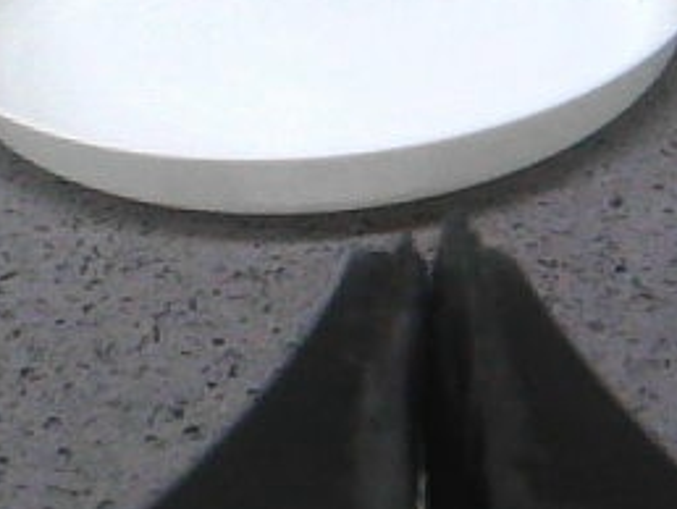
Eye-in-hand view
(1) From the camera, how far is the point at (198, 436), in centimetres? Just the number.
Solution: 21
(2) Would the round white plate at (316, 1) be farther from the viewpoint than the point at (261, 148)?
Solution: yes
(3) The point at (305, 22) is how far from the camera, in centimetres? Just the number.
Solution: 32
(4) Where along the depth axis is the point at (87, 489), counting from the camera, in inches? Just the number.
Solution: 8
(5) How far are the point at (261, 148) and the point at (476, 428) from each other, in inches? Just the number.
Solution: 7
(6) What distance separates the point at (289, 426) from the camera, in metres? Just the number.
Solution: 0.09
